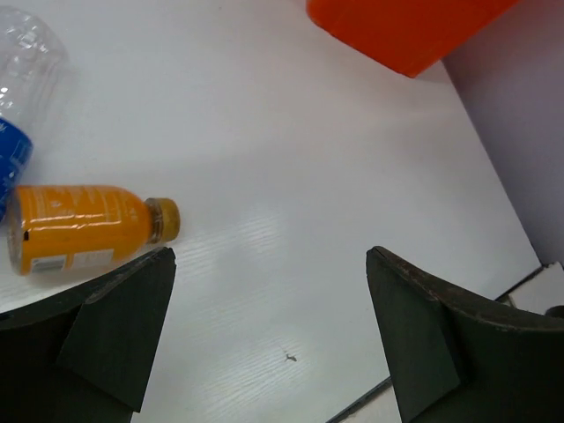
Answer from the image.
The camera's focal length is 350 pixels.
[request] Along the gripper's forward direction, how far do the fingertips have left to the blue label at <16, 147>? Report lengths in inches.
[reply] 4.5 in
[request] hmm, the bottle at <81, 226>... left of my hand or right?
[reply] Left
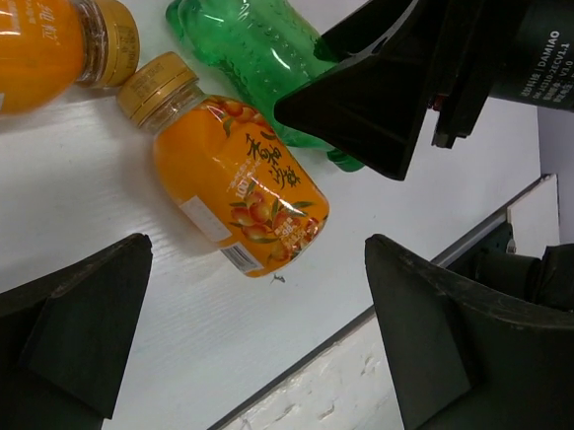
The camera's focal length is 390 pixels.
[request] Along the gripper's forward direction, how far do the fingertips have left to the green bottle at <234, 18>? Report lengths in inches.
[reply] 4.4 in
[request] hmm, the green bottle at <234, 18>... left of my hand or right?
[reply] Left
